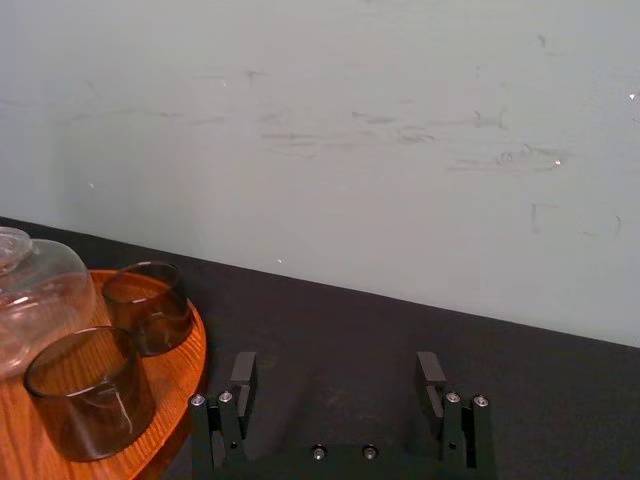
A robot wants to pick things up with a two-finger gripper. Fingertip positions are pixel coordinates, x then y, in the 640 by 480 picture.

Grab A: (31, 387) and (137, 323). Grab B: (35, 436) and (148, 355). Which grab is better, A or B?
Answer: B

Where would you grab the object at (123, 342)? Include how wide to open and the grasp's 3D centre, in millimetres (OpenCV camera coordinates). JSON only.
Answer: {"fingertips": [[15, 423], [157, 361]], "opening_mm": 87, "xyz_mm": [-157, 99, 268]}

